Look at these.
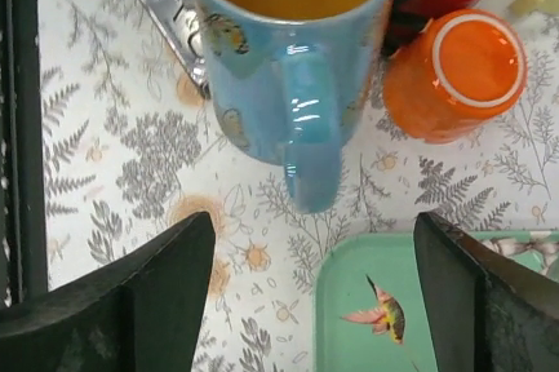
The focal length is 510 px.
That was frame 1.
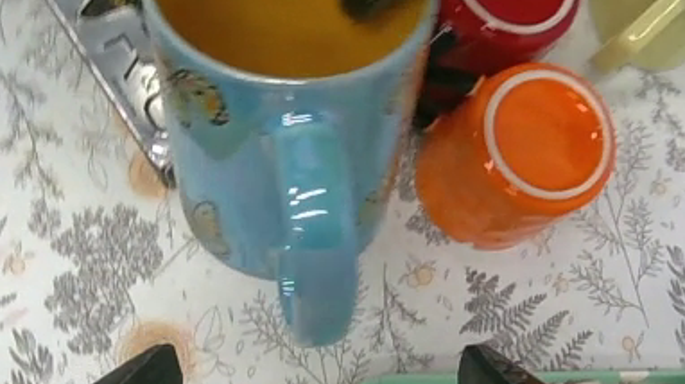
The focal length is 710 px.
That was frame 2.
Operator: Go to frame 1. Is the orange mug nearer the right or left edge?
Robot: right
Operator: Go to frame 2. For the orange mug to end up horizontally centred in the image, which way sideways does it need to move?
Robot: left
